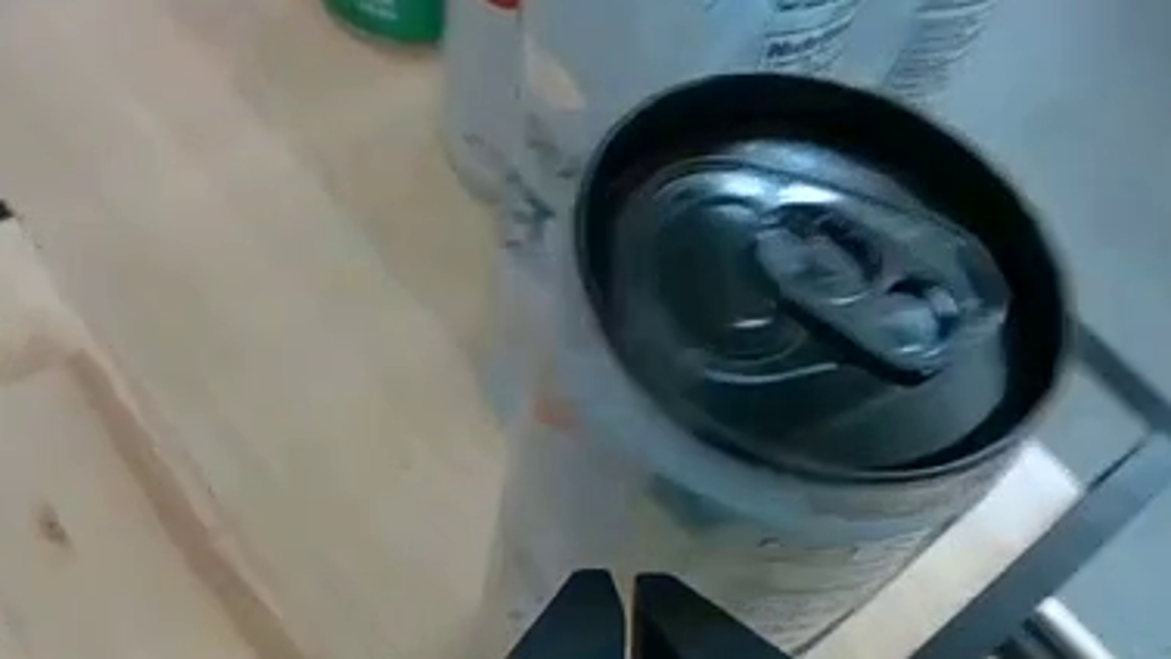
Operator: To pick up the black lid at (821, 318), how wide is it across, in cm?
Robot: 5.4
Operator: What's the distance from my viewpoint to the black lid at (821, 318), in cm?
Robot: 10.7
